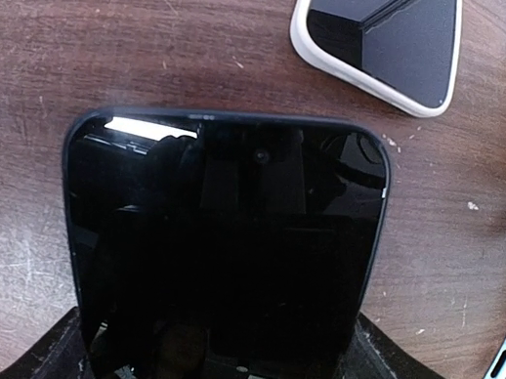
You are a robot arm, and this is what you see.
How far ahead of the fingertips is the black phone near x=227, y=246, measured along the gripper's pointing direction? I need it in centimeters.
Around 1.4 cm.
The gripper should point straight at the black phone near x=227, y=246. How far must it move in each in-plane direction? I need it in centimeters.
0.5 cm right / 2.1 cm up.
